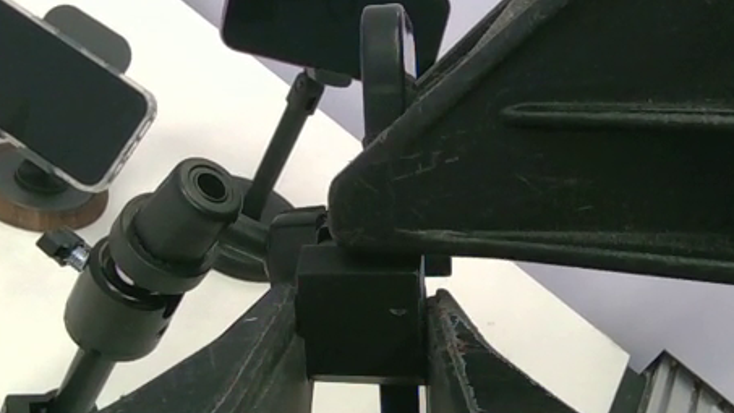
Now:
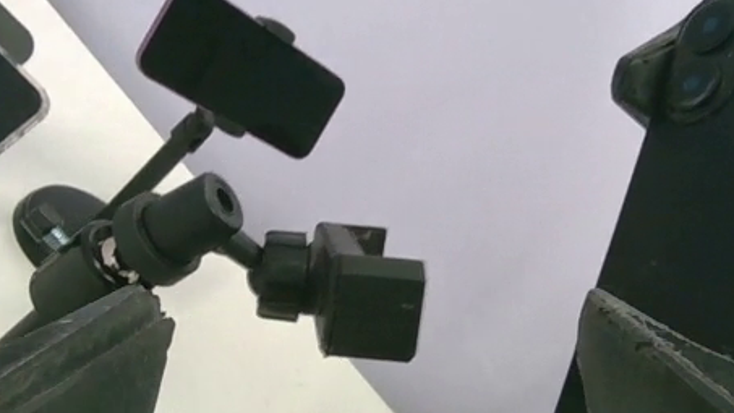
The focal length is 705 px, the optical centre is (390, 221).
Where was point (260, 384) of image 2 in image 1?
hidden
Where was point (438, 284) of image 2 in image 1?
hidden
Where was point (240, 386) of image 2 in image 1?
hidden
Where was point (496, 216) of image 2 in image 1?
hidden
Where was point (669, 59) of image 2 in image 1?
moved
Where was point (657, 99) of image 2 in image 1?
moved
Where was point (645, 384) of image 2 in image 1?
on the gripper
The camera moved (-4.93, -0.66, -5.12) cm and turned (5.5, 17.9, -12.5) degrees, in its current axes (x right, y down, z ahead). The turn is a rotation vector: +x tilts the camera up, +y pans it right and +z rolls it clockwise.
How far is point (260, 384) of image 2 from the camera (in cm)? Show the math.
Same point in image 1: hidden, so can't triangulate
Depth: about 62.9 cm
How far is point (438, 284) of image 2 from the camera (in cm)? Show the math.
Same point in image 1: hidden, so can't triangulate
Depth: about 79.9 cm
